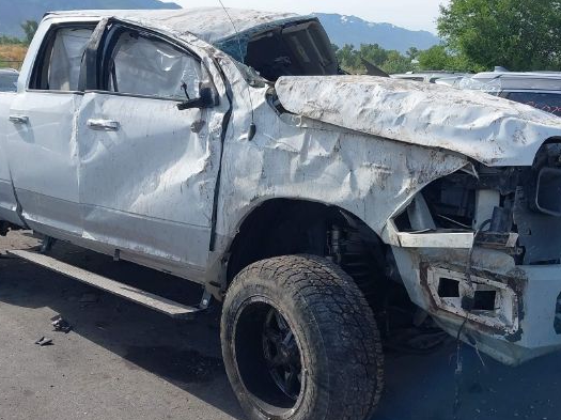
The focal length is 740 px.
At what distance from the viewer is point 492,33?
22.5m

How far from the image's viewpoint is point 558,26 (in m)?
22.4

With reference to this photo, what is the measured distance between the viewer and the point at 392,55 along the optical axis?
38.1 m

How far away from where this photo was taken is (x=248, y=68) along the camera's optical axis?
4.10 metres

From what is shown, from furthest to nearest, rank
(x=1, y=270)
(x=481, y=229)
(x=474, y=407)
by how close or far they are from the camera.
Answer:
(x=1, y=270), (x=474, y=407), (x=481, y=229)

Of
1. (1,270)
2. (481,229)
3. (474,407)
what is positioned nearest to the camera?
(481,229)

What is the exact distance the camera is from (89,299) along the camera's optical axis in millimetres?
5868

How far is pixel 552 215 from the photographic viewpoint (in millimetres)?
3242

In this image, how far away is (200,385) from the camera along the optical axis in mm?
4403

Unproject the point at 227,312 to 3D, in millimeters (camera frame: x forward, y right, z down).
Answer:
(3793, -277, 532)

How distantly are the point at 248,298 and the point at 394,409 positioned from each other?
115 cm

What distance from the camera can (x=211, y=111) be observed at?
403 cm

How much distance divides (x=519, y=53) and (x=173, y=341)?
20.1m

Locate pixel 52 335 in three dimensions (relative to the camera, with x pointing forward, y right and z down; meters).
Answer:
(5.15, -1.59, 0.88)

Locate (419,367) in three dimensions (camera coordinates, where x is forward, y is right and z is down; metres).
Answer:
(4.75, 0.91, 1.03)

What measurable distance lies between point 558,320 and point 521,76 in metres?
5.04

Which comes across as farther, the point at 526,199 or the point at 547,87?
the point at 547,87

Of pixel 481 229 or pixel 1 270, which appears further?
pixel 1 270

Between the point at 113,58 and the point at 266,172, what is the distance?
5.54 ft

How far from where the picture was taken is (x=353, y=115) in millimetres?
3383

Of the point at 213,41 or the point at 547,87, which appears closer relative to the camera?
the point at 213,41

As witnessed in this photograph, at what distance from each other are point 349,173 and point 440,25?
21.8m

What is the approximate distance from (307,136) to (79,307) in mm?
2971
